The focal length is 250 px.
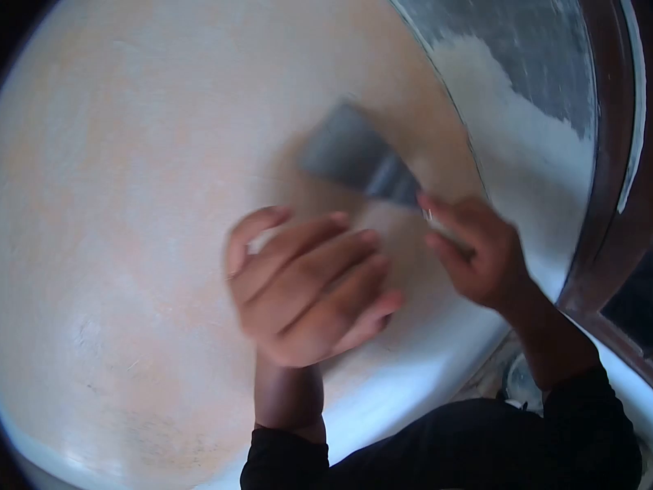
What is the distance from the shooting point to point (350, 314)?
123 millimetres

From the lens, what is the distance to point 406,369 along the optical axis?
20.31 inches

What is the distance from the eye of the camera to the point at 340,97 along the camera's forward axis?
19.8 cm

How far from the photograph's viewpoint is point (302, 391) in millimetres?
260

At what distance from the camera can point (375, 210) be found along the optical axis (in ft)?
0.903

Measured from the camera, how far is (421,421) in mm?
380

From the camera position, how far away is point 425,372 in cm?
59.4

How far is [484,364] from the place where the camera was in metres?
1.060

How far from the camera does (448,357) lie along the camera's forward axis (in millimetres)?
635
